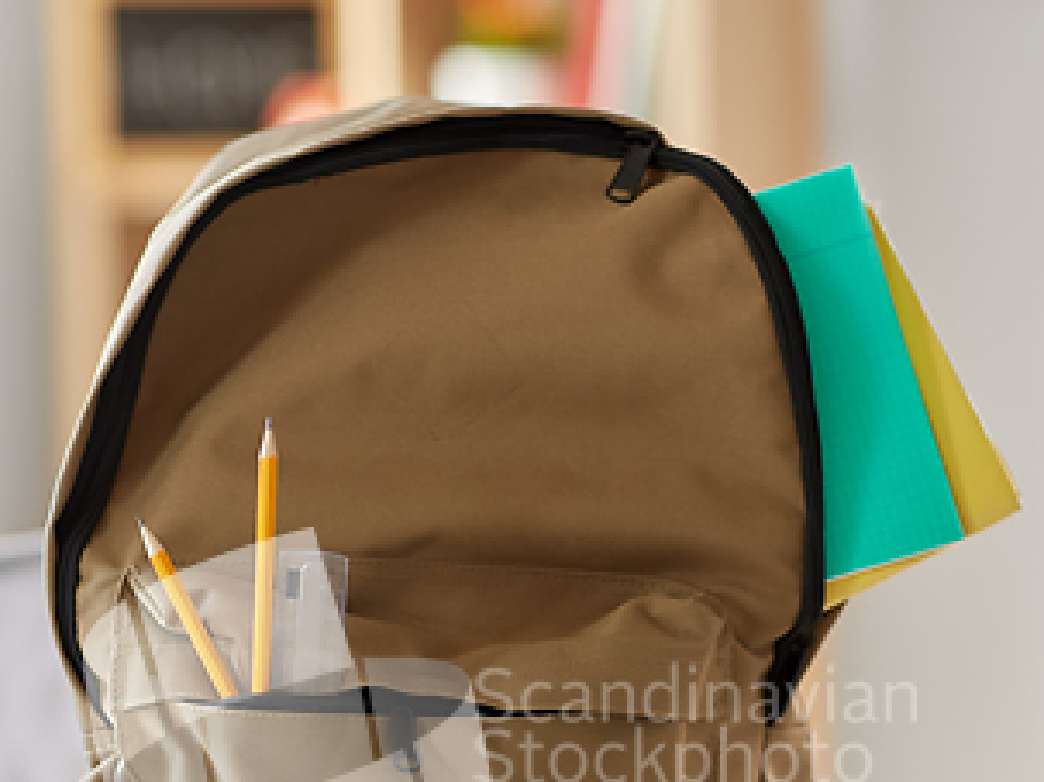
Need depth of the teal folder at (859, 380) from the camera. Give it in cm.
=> About 97.4 centimeters.
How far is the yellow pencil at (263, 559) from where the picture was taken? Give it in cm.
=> About 92.0 centimeters.
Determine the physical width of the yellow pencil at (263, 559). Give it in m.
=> Probably around 0.006 meters.
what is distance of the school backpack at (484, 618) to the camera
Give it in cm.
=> Its depth is about 98.2 centimeters.
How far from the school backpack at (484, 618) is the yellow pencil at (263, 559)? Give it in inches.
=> Around 4.1 inches, point to point.
